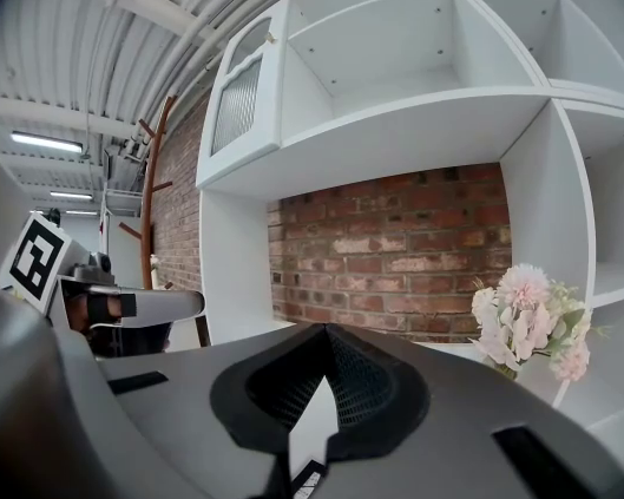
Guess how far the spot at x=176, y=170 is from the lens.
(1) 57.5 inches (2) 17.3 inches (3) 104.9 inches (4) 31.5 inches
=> (1) 57.5 inches
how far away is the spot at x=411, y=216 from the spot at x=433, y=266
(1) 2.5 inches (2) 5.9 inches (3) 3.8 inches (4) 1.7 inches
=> (2) 5.9 inches
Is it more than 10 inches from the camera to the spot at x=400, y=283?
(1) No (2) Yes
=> (2) Yes
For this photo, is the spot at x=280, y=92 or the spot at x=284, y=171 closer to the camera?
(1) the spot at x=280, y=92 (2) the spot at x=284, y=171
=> (1) the spot at x=280, y=92
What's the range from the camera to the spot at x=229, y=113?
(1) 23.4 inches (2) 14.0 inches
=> (2) 14.0 inches
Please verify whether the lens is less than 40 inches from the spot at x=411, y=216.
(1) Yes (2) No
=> (1) Yes
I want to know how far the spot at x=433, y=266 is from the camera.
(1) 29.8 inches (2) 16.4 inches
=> (2) 16.4 inches
